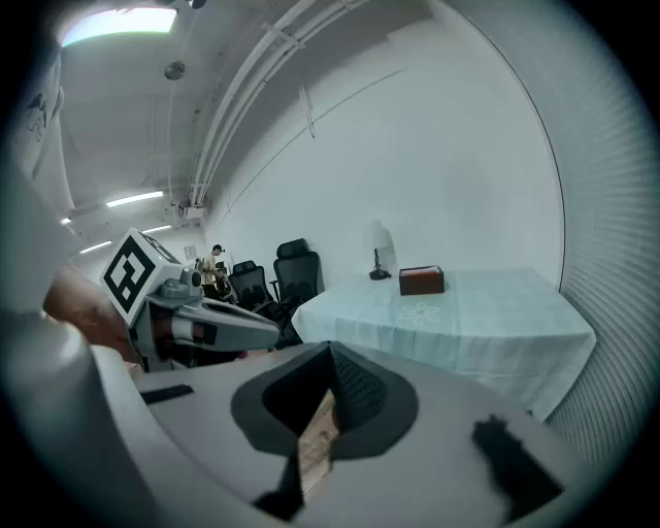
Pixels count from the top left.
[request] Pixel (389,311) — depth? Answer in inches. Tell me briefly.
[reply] Measured from the camera, pixel (389,311) is 22.9 inches away.
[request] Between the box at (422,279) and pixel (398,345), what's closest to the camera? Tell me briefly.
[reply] Checking the box at (422,279) against pixel (398,345), the one with less depth is pixel (398,345).
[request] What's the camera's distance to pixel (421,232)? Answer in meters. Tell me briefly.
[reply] Along the camera's viewing axis, pixel (421,232) is 0.873 meters out.
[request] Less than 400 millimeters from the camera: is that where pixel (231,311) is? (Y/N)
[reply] Y
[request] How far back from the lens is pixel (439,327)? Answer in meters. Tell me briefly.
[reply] Measured from the camera, pixel (439,327) is 0.408 meters away.
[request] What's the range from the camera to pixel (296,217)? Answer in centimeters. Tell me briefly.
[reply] Pixel (296,217) sits 151.9 centimeters from the camera.
